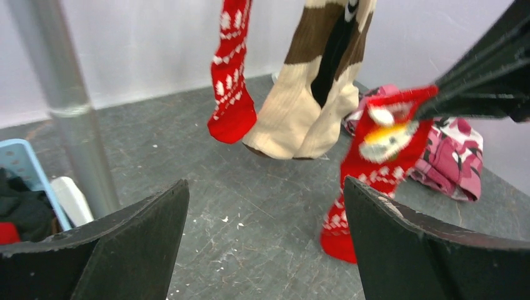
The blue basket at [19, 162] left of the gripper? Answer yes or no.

yes

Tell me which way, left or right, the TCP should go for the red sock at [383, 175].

right

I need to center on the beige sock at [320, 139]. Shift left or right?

right

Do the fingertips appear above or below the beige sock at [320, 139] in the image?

below

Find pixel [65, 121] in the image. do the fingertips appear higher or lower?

lower

